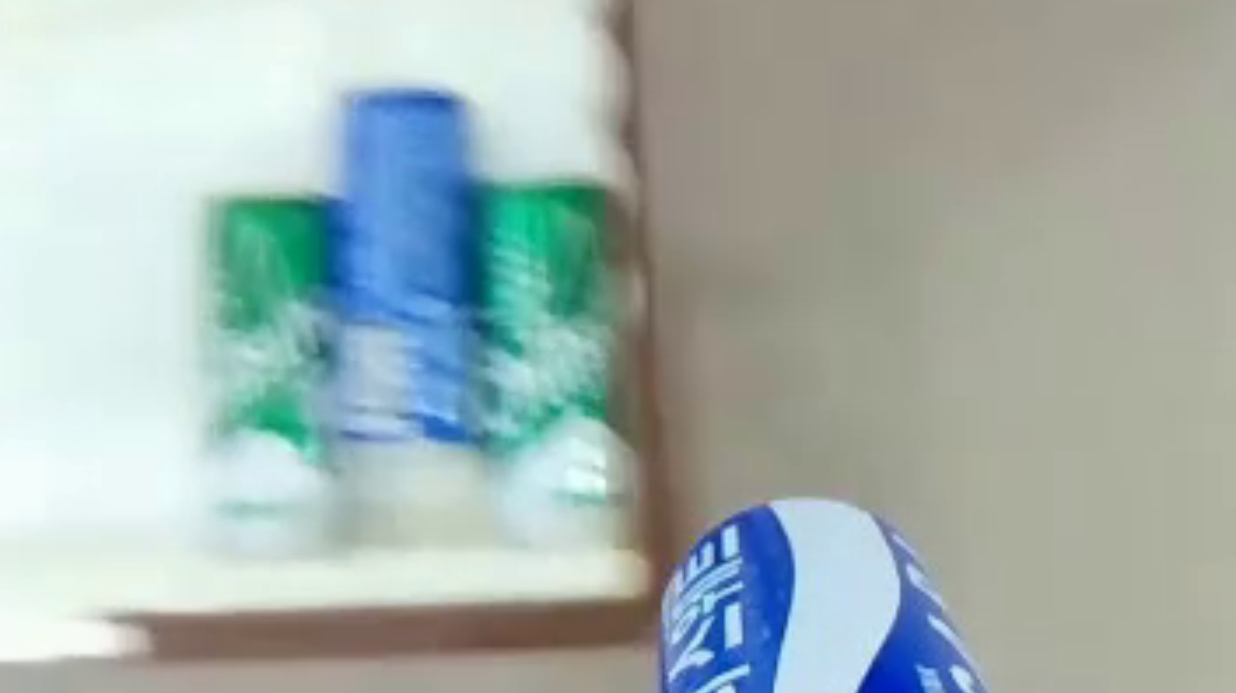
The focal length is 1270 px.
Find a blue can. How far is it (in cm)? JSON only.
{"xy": [404, 208], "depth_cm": 43.8}
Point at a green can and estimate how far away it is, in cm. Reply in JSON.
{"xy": [558, 453], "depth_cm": 45.0}
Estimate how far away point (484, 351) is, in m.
0.450
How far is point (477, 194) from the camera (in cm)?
45.5
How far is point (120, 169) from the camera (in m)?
0.472
